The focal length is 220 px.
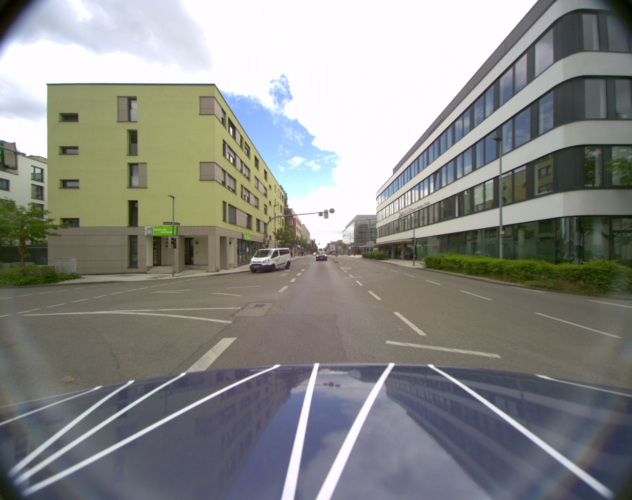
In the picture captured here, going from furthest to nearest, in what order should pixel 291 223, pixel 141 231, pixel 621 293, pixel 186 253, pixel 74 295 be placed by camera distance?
pixel 291 223 > pixel 186 253 > pixel 141 231 > pixel 74 295 > pixel 621 293

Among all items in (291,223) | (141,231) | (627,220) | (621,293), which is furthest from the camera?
(291,223)

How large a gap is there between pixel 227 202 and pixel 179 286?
11.6 m

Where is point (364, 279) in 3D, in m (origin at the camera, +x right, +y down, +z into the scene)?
(2.58, 1.50, 12.14)

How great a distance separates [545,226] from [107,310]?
52615 millimetres

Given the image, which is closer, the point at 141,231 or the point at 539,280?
the point at 539,280

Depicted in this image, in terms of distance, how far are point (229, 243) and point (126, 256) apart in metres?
8.41

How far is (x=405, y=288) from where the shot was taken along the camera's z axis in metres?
9.43

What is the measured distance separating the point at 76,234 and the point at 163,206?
7.84 metres

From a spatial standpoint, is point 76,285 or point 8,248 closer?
point 76,285

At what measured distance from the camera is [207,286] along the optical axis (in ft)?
38.3

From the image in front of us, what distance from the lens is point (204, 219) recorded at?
1901 cm

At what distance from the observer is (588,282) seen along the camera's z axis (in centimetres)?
845

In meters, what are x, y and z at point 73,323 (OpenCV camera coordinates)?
(-6.31, 1.83, 5.75)

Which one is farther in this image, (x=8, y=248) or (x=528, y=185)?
(x=8, y=248)

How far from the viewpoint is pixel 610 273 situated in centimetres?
813

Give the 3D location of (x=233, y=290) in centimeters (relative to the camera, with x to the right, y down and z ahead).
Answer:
(-384, 175, 1022)

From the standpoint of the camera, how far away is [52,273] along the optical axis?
13.8 meters

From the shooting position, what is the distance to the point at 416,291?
8.74m

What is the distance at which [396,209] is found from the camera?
40.5 meters

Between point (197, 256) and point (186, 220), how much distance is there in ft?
13.8

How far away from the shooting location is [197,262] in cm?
2248

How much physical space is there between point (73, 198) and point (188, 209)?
32.6 ft
